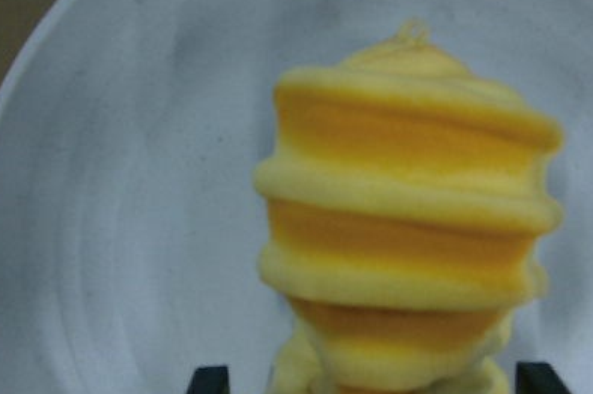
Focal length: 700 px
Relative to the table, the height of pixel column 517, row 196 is 0.044 meters.
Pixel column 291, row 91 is 0.041 meters above the table.
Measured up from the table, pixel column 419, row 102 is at 0.046 meters.
